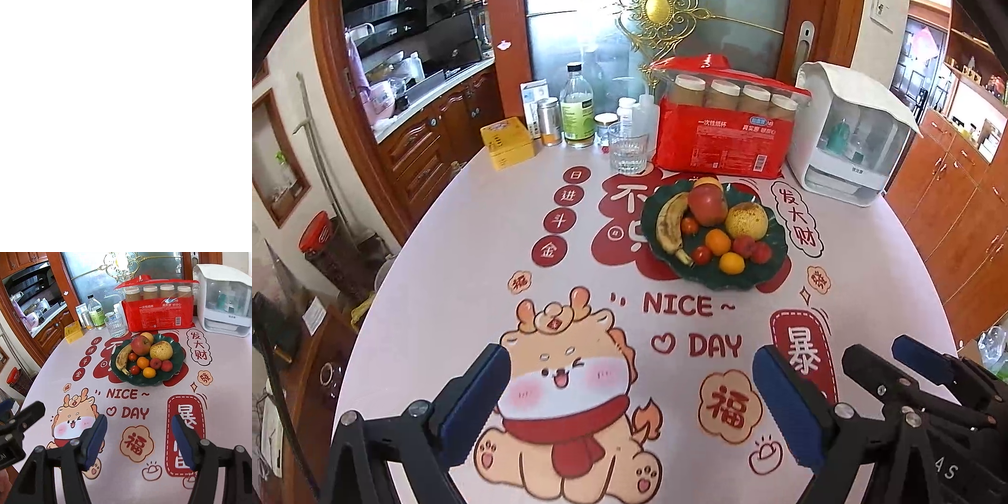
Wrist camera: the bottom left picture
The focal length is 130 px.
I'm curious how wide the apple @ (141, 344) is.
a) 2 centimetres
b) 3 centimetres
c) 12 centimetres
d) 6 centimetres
d) 6 centimetres
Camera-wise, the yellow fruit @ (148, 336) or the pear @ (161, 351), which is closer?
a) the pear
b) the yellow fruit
a) the pear
